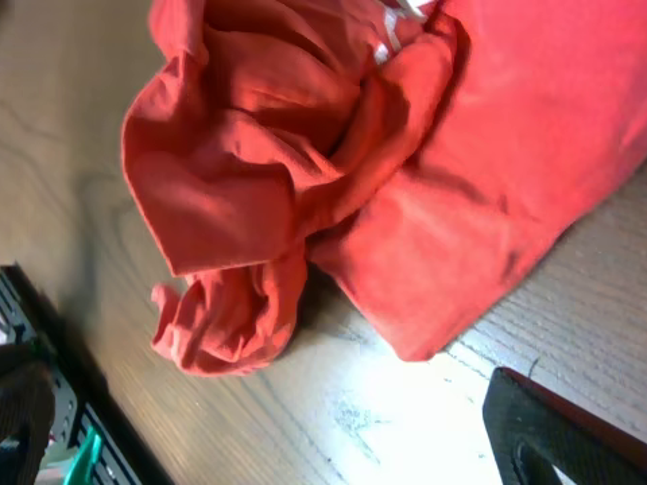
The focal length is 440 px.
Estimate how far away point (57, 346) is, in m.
0.478
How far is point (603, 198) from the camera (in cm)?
16.3
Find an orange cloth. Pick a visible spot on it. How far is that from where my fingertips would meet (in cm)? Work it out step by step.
Where the fingertips would meet: pixel (268, 401), depth ≈ 9.5 cm
Orange cloth: pixel (290, 170), depth ≈ 18.4 cm
Ahead = object depth − fingertip depth = 18.4 − 9.5 = 8.9 cm
Right of the fingertips ≈ 0.9 cm
Down from the fingertips ≈ -6.4 cm
Total distance = √(ahead² + right² + down²) = √(8.9² + 0.9² + (-6.4)²) = 11.0 cm
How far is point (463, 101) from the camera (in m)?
0.192
